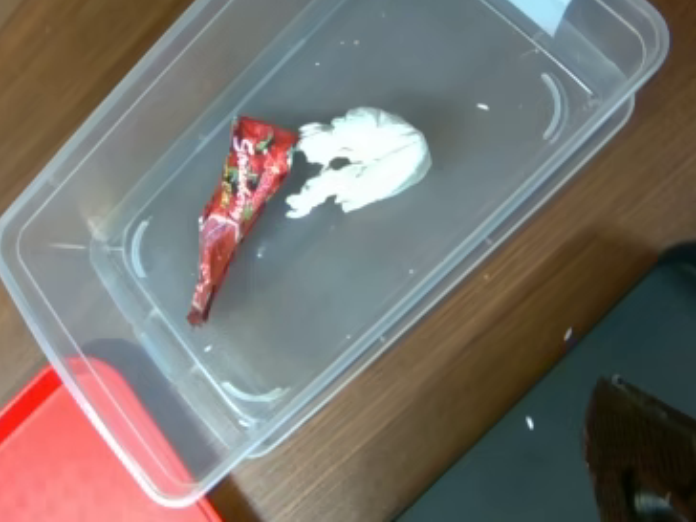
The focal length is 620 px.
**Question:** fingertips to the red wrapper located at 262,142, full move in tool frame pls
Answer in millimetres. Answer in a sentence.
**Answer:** Go 16 mm to the left, 70 mm down and 288 mm forward.

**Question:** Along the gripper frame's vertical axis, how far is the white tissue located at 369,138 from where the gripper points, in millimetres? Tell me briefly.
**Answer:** Move 57 mm down.

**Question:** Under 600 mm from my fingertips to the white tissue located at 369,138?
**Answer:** Yes.

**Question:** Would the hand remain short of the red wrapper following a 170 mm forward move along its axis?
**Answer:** Yes.

